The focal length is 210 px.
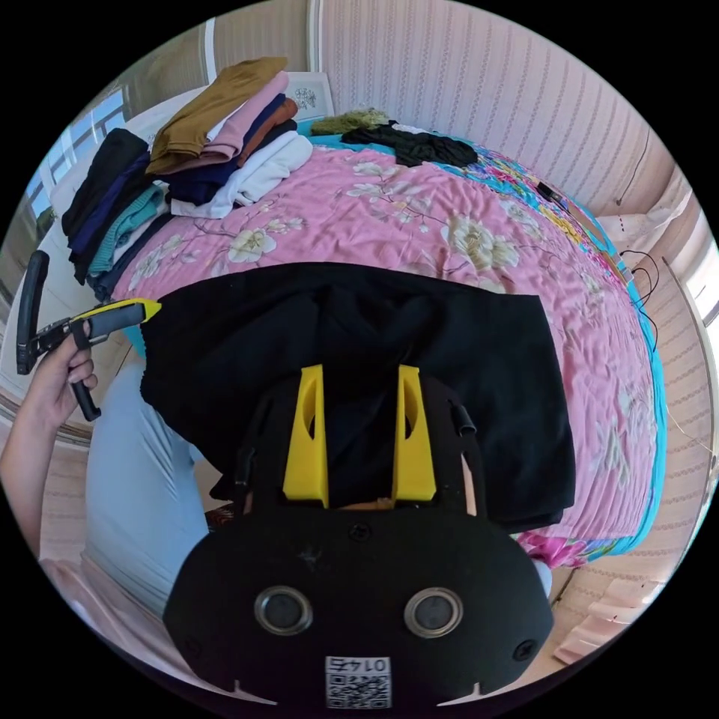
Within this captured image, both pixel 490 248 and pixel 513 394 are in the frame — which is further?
pixel 490 248

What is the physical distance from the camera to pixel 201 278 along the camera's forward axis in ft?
0.683

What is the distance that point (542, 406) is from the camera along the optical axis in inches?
5.44

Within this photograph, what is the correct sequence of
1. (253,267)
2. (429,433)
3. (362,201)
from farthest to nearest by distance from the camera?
(362,201) > (253,267) > (429,433)

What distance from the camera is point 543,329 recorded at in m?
0.160

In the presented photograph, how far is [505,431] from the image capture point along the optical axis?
134mm

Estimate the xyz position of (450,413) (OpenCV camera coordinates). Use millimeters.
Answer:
(39, 20, 84)

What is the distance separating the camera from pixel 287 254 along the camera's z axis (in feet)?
0.691

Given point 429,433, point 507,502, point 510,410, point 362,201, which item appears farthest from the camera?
point 362,201

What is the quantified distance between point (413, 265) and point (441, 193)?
0.231m

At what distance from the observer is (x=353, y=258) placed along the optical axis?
0.214m

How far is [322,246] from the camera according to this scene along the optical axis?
0.716 feet

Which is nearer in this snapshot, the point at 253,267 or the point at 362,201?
the point at 253,267

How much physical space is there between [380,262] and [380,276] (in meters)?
0.056

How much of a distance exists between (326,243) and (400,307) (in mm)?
134

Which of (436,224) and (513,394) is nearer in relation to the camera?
(513,394)

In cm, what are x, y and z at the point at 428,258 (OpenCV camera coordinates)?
(7.9, -12.6, 21.9)

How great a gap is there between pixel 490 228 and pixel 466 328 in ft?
0.825

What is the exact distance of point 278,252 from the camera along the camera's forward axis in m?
0.211

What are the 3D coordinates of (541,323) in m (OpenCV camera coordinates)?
(0.182, -0.043, 0.163)

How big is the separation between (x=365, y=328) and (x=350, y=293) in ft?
0.113

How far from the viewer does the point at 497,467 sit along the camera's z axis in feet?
0.407

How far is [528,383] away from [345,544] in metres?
0.185
